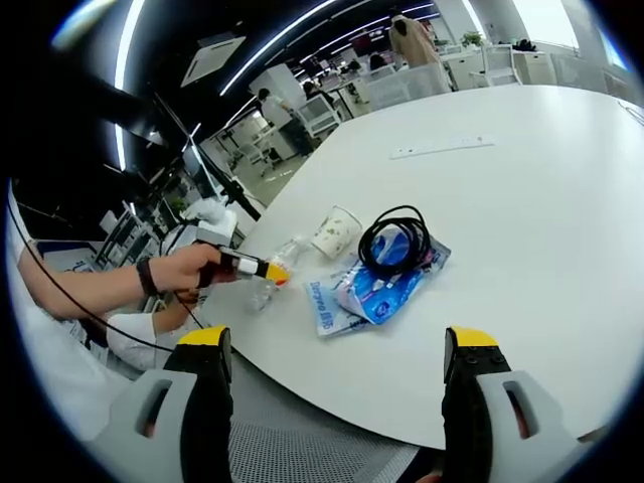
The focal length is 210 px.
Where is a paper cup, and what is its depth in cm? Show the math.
Position in the image: (340, 226)
Endpoints: (322, 252), (351, 213)
Size in the image = √((351 - 322)² + (252 - 213)²) = 49 px
Physical size ≈ 8.3 cm
Depth = focal length · physical size / size in the image = 210 · 8.3 / 49 = 35.6 cm
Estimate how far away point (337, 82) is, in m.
2.999
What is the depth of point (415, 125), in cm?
63.2
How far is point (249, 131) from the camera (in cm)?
448.4
